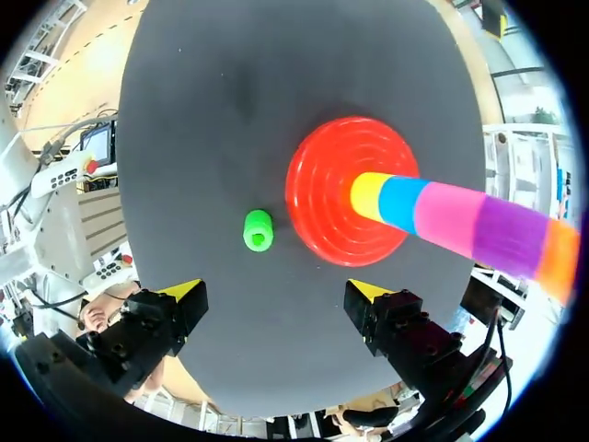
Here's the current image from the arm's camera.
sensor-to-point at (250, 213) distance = 7.9 inches
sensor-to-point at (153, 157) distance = 7.0 inches
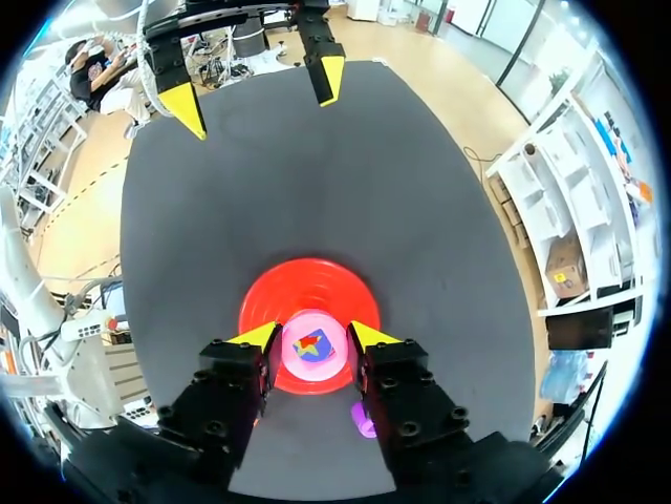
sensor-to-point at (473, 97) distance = 60.2 inches
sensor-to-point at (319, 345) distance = 3.8 inches
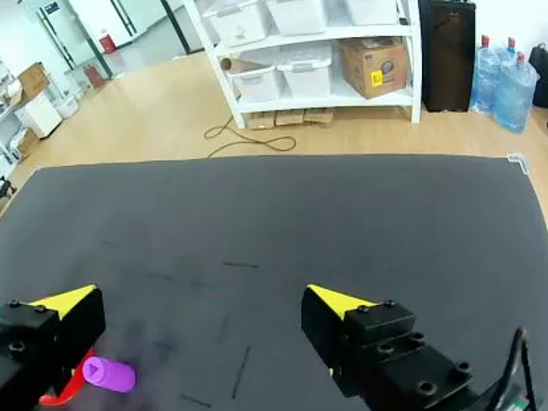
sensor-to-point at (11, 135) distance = 108.5 inches
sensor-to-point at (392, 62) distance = 48.9 inches
